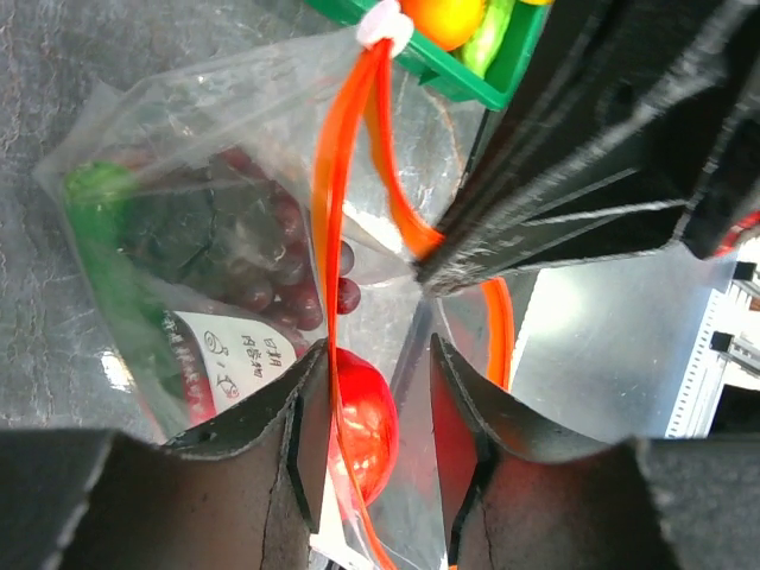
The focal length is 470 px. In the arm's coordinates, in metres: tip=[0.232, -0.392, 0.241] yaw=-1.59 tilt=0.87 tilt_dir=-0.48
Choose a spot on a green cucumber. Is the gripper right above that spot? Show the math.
Green cucumber: at (479, 52)
Going straight down, the gripper lands at: (244, 279)
Error right in the image ≈ 0.181 m
Error up in the image ≈ 0.177 m
Image right, in the arm's axes = (cos(yaw), sin(yaw)) = (cos(-1.59), sin(-1.59)) = (-0.019, -1.000)
Image up, in the arm's axes = (-sin(yaw), cos(yaw)) = (1.000, -0.019)
Move = error right * image right + error up * image up = 0.181 * (-0.019, -1.000) + 0.177 * (1.000, -0.019) = (0.174, -0.184) m
Target = tip + move = (0.232, -0.392) + (0.174, -0.184) = (0.406, -0.576) m
Length of the move = sqrt(0.174^2 + (-0.184)^2) = 0.253 m
Lined up (within 0.02 m)? 0.253 >= 0.02, so no
